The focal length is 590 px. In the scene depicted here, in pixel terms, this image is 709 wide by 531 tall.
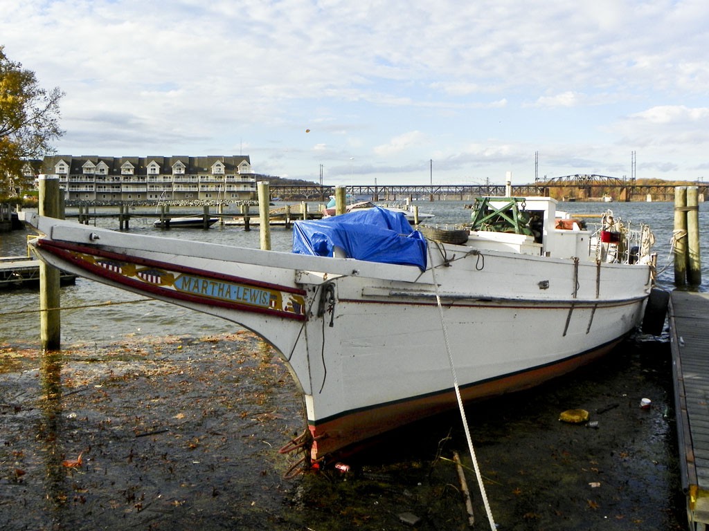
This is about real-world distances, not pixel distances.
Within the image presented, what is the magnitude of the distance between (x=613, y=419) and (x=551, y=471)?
2138mm

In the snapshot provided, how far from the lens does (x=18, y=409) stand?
772 centimetres

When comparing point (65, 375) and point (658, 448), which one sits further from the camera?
point (65, 375)

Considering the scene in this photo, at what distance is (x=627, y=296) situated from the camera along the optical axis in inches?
450

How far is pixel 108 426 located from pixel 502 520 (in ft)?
15.6

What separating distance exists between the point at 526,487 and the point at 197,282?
396cm

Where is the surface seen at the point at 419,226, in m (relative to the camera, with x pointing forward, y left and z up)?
(8.88, -0.99, 0.59)

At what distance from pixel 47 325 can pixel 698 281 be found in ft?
61.8

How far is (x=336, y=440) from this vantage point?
6.37m

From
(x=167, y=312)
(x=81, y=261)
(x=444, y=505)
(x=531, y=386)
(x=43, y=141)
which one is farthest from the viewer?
(x=43, y=141)

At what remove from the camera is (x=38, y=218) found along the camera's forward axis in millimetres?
4336

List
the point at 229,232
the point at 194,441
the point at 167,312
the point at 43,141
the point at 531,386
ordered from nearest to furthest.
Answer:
1. the point at 194,441
2. the point at 531,386
3. the point at 167,312
4. the point at 43,141
5. the point at 229,232

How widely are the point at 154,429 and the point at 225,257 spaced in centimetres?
338

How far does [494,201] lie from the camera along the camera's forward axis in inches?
416

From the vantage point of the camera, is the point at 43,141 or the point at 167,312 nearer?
the point at 167,312

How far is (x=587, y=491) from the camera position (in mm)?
6078

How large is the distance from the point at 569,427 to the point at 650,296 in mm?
6353

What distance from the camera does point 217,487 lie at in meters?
5.86

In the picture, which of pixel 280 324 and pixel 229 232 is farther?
pixel 229 232

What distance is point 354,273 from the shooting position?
224 inches

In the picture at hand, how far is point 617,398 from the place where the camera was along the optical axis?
9008 millimetres

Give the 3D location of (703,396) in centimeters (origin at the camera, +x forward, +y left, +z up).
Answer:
(732, -437, -164)

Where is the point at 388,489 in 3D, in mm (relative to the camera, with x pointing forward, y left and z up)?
(5988, -351, -2292)
